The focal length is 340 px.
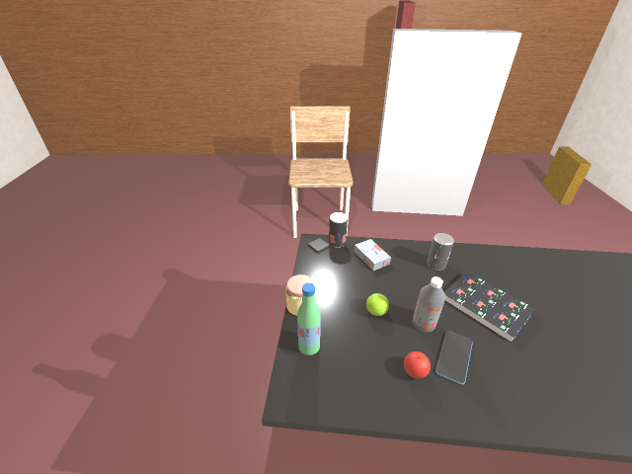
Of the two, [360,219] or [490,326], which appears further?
[360,219]

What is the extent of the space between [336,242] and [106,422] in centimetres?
129.1

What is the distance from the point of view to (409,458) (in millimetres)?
1368

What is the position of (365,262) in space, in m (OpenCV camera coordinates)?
(0.179, 0.091, 1.207)

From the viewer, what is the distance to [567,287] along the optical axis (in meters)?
1.121

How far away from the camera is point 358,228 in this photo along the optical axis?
264.3 centimetres

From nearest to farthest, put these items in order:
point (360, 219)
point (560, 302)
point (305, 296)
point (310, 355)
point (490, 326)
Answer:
point (305, 296) → point (310, 355) → point (490, 326) → point (560, 302) → point (360, 219)

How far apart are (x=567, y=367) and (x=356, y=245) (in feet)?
2.288

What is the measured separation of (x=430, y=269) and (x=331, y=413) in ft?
2.040

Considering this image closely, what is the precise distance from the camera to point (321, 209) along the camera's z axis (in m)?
2.857

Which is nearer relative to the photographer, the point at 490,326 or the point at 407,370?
the point at 407,370

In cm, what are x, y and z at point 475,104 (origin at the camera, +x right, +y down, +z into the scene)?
(107.4, -89.4, 226.0)

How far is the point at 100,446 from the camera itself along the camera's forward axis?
139.6cm

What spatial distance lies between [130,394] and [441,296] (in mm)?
1495

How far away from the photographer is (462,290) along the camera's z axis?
107.6 cm

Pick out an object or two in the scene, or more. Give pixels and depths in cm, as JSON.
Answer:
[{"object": "bottle", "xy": [308, 321], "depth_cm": 82.9}, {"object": "can", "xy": [338, 229], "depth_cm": 122.8}, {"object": "phone", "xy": [454, 357], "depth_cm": 90.0}]

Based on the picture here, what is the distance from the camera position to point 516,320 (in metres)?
0.983

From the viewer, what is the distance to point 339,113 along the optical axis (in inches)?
93.39
